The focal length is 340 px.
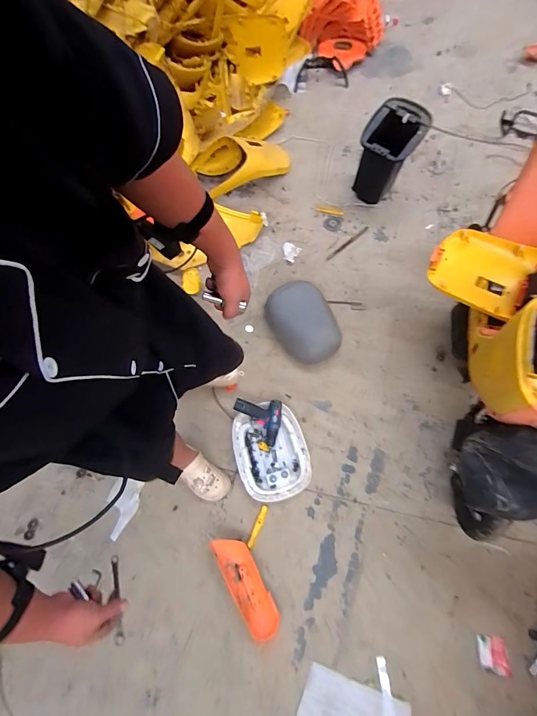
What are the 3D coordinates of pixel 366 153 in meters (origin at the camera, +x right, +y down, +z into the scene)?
(0.513, -1.070, 1.793)

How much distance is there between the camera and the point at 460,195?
1820 mm

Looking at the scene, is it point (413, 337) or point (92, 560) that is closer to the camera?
point (92, 560)

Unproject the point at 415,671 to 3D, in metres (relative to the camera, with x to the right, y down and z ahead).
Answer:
(0.462, 0.988, 1.081)

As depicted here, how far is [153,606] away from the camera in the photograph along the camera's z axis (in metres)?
1.17

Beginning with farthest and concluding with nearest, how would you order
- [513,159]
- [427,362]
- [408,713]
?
[513,159], [427,362], [408,713]

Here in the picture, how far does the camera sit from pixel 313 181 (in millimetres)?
1825

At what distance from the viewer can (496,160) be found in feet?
5.98

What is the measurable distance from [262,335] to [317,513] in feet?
2.51

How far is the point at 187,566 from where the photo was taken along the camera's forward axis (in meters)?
1.23

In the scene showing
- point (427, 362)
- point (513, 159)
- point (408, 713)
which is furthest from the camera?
point (513, 159)

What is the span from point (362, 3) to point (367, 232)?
4.890ft

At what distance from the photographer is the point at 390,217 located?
173.4 centimetres

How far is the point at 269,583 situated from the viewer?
46.45 inches

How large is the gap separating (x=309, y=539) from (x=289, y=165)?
178.3cm

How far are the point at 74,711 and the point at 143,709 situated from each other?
237 millimetres

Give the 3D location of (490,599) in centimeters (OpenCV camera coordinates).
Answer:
(74.8, 81.4, 115.6)

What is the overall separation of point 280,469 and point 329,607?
47.0 centimetres

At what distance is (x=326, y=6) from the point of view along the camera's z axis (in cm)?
197.6

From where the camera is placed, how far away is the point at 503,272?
4.077 feet

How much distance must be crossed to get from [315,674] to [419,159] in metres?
2.34

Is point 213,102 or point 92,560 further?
point 213,102

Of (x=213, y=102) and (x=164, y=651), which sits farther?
(x=213, y=102)
